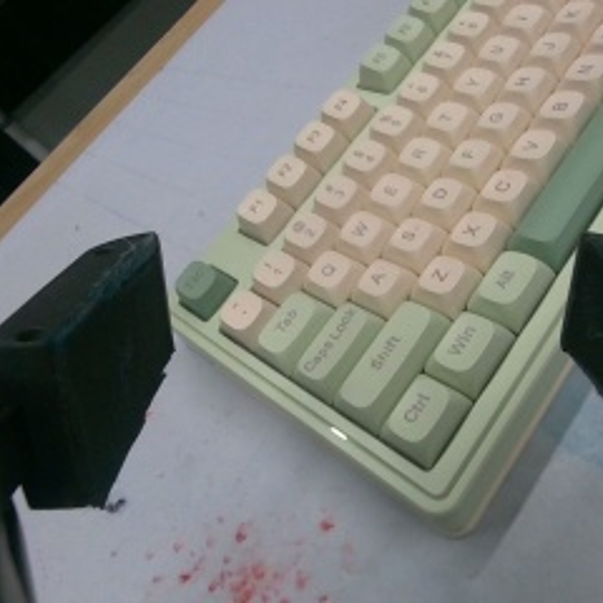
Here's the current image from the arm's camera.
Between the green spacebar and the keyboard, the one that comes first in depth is the green spacebar.
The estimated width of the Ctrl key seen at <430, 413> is 0.6 inches.
